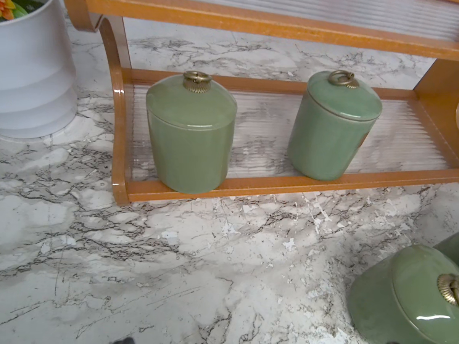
Edge to edge, how wide is the green canister seen at x=192, y=107? 7.0 centimeters
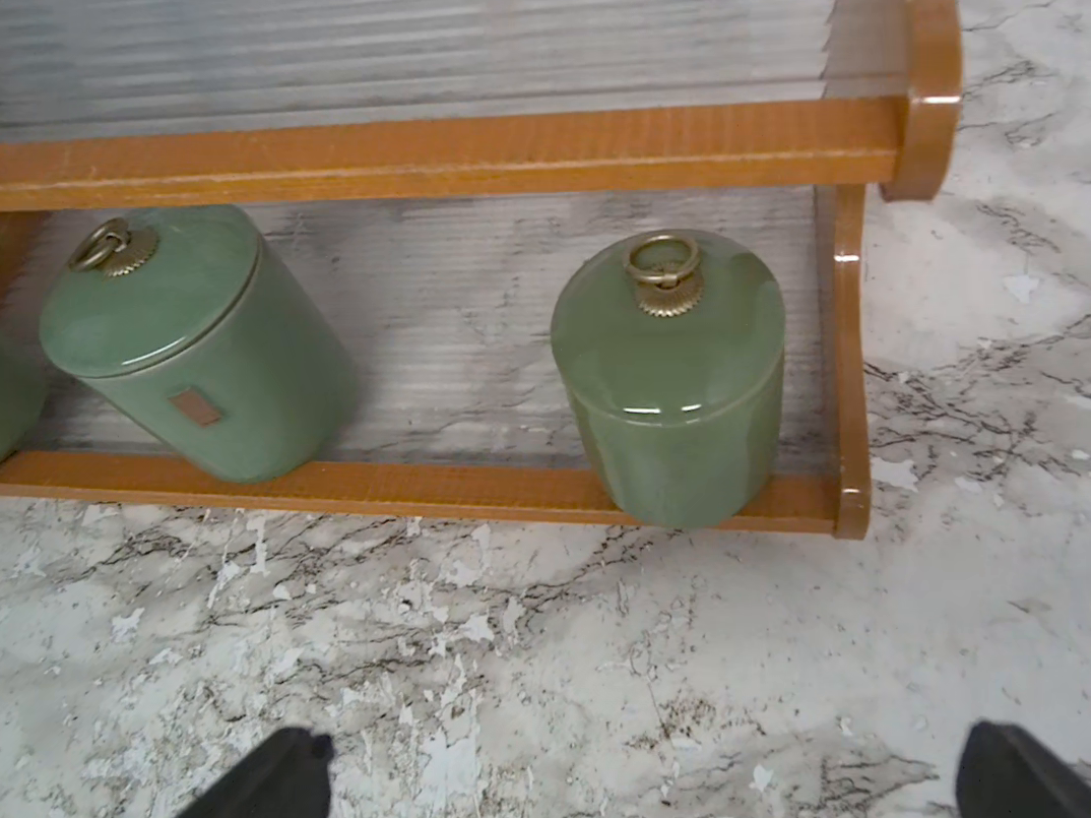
Edge to edge, how wide is the straddled green canister seen at x=671, y=308? 6.7 centimeters
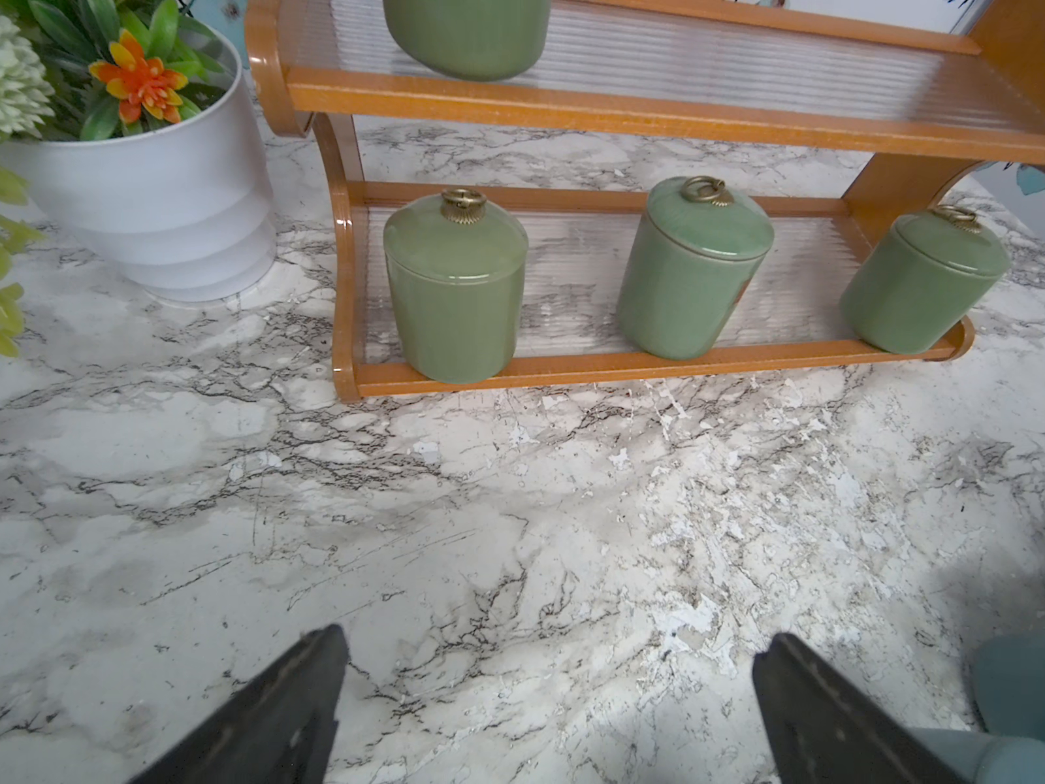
Edge to edge, how wide is the sage green canister seen at x=456, y=243? 6.9 centimeters
